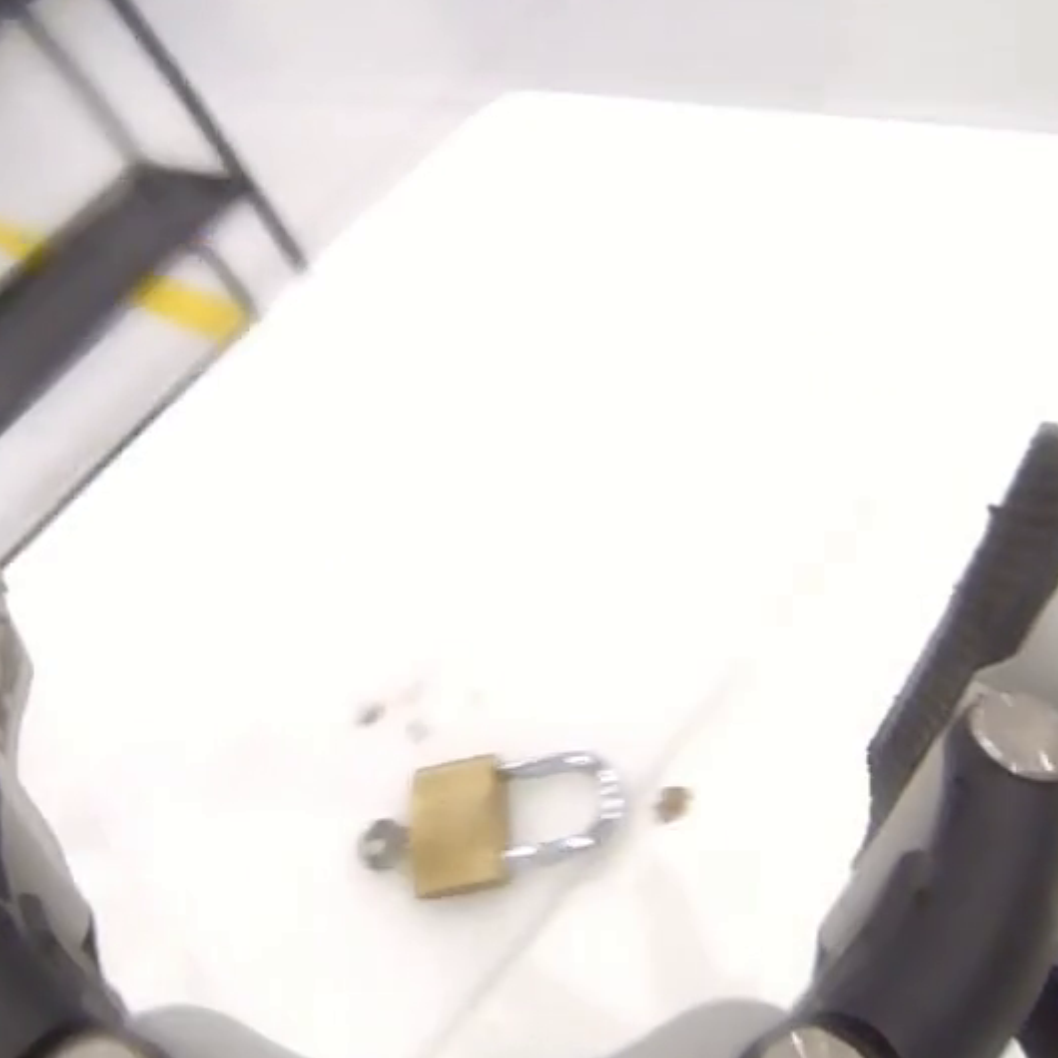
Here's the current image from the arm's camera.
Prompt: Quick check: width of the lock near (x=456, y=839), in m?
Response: 0.042 metres

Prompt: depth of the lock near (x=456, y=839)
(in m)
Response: 0.334 metres

